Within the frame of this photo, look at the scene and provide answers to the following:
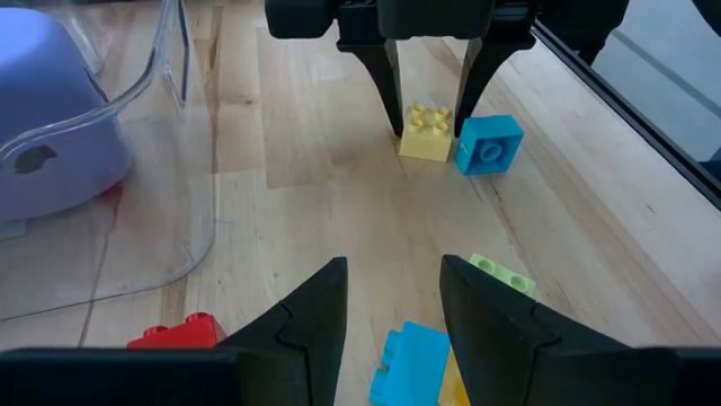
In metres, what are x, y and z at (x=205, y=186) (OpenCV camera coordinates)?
(-0.099, -0.012, 0.227)

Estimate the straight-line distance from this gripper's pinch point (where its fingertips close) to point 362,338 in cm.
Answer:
7.5

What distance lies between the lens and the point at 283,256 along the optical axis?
0.647ft

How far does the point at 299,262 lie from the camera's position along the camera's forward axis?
19.5 cm

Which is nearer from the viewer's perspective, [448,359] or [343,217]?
[448,359]

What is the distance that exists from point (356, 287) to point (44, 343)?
14.6cm

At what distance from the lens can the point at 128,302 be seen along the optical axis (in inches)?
7.01

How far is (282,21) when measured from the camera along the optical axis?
0.199 meters

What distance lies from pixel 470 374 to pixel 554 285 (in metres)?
0.132

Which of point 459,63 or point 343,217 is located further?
point 459,63

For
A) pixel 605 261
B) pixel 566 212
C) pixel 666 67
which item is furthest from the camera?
pixel 666 67

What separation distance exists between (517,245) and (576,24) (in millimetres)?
118

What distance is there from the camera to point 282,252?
0.653ft

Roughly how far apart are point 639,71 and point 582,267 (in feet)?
7.467

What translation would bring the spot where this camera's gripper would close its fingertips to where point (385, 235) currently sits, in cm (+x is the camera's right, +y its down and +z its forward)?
(0.3, -0.3, 9.9)

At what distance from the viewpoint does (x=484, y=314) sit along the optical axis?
0.074 m

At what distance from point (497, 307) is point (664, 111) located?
2.235m

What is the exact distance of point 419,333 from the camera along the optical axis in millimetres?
142

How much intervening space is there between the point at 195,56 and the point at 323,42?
116 mm

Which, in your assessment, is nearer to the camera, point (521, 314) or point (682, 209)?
point (521, 314)

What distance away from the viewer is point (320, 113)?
10.87 inches

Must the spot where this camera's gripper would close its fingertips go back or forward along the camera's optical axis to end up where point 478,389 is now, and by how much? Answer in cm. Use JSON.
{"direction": "back", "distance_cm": 3.0}

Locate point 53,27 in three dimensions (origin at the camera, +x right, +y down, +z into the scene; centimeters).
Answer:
(-15.8, -9.1, 18.4)

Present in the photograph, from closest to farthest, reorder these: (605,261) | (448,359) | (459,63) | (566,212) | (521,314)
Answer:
(521,314) → (448,359) → (605,261) → (566,212) → (459,63)

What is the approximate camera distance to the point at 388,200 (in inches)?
8.82

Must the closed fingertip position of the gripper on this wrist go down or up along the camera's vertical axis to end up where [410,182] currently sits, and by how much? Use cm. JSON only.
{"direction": "up", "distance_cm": 3.5}

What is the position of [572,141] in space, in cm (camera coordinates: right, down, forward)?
(15.2, -4.7, 26.4)
